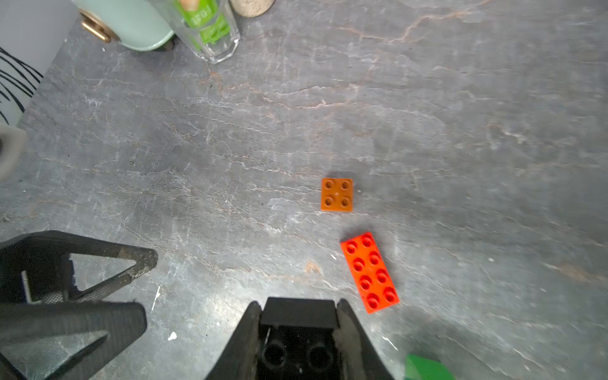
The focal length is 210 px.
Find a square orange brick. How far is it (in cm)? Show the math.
Pixel: (336, 195)
Edge pixels: (320, 194), (353, 195)
Apparent span = √((353 - 320)² + (195 - 194)²) = 33 px
Physical span ≈ 3.2 cm
Depth = focal length × physical span / apparent span = 210 × 3.2 / 33 = 20.4 cm
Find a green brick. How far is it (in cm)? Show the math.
Pixel: (425, 368)
Edge pixels: (405, 367), (446, 367)
Apparent span = 446 - 405 = 41 px
Physical span ≈ 3.6 cm
Depth = focal length × physical span / apparent span = 210 × 3.6 / 41 = 18.4 cm
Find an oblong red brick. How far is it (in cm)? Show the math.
Pixel: (369, 273)
Edge pixels: (354, 279), (385, 266)
Apparent span = √((385 - 354)² + (279 - 266)²) = 34 px
Physical span ≈ 3.2 cm
Depth = focal length × physical span / apparent span = 210 × 3.2 / 34 = 19.8 cm
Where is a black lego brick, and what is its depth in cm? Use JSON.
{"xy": [298, 317], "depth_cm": 8.6}
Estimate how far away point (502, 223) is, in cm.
20.9
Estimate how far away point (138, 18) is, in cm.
24.3
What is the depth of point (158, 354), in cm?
23.8
